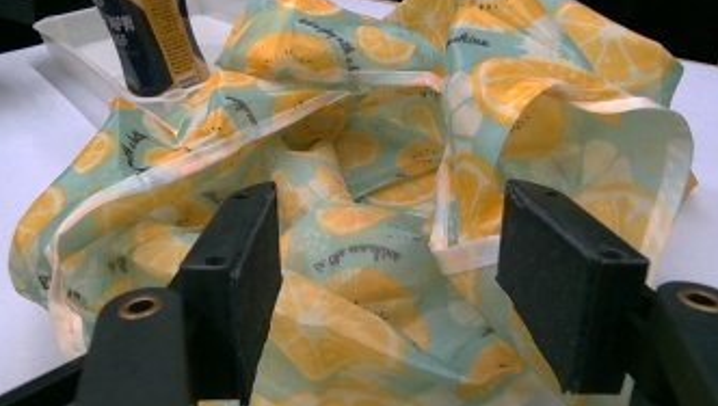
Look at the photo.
> How much distance separates the camera from the cloth near x=379, y=130 (m)? Just the number.
0.285
> Next, the distance between the spot at x=44, y=184 and the spot at x=314, y=385. (in m) Just the number.
0.258
> Judging from the image, how far is the spot at x=626, y=154 from the cloth near x=379, y=130 (m)? Just the number.
0.151
> What's the camera depth reading for the spot at x=626, y=154 (m)? Just the number.
0.159
> The spot at x=502, y=57 to the spot at x=550, y=141, how far (m)? Just the number.
0.039
> How far apart, point to point, are the spot at x=613, y=11 and the spot at x=48, y=400 (m)? Just the number.
1.902
> What's the distance from my viewpoint to the spot at x=48, y=400 (m)? Just the number.
0.062
